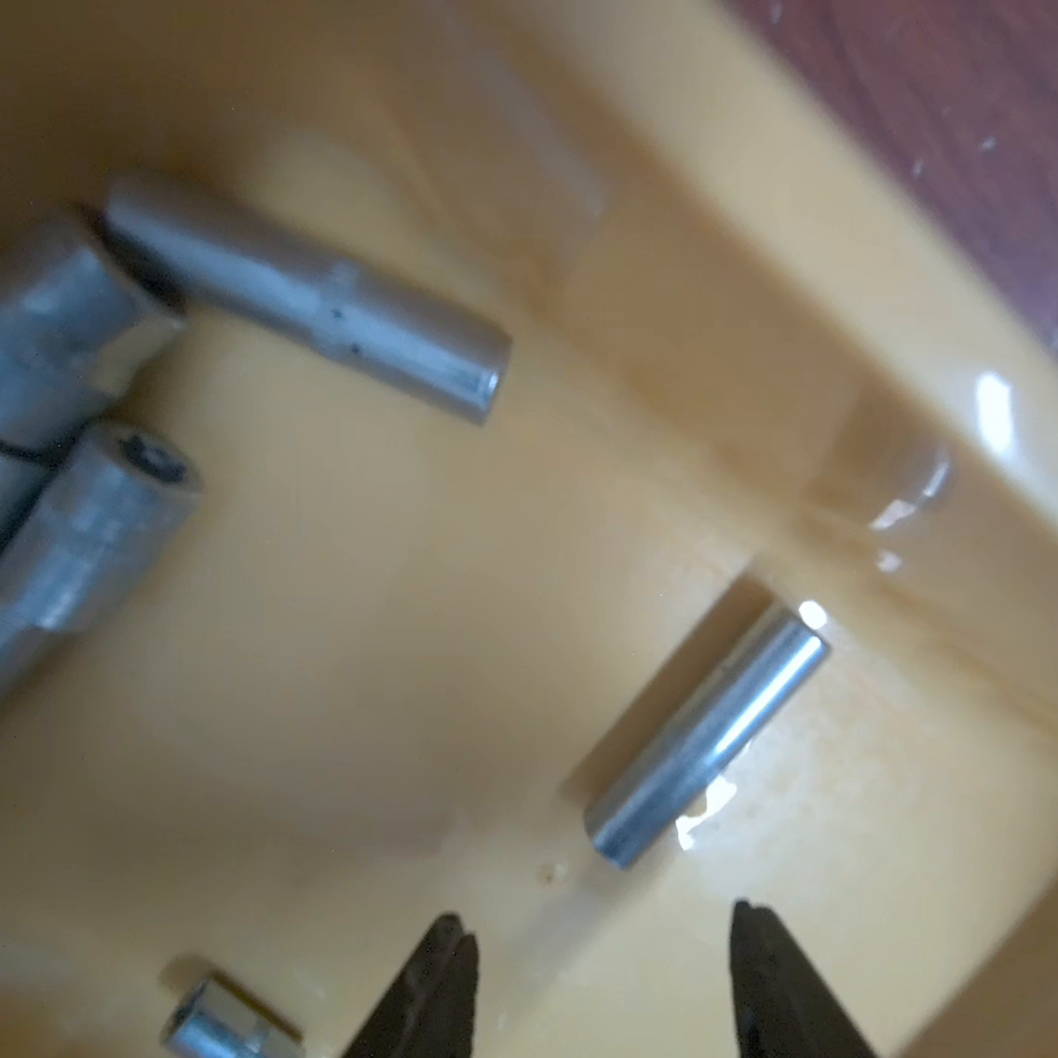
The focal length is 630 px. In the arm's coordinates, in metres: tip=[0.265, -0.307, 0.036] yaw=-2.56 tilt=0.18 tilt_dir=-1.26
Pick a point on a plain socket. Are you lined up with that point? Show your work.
Plain socket: pixel (706, 740)
Spot straight below the gripper: (609, 855)
Offset right in the picture ≈ 0.016 m
Offset up in the picture ≈ 0.021 m
Picture right, in the arm's axes = (cos(yaw), sin(yaw)) = (cos(-2.56), sin(-2.56)) = (-0.836, -0.549)
Picture up, in the arm's axes = (-sin(yaw), cos(yaw)) = (0.549, -0.836)
Move = offset right * picture right + offset up * picture up = 0.016 * (-0.836, -0.549) + 0.021 * (0.549, -0.836) = (-0.002, -0.026) m
Goal = tip + move = (0.265, -0.307) + (-0.002, -0.026) = (0.263, -0.333) m
Distance to move = sqrt((-0.002)^2 + (-0.026)^2) = 0.026 m
Lined up (within 0.02 m)? 0.026 >= 0.02, so no
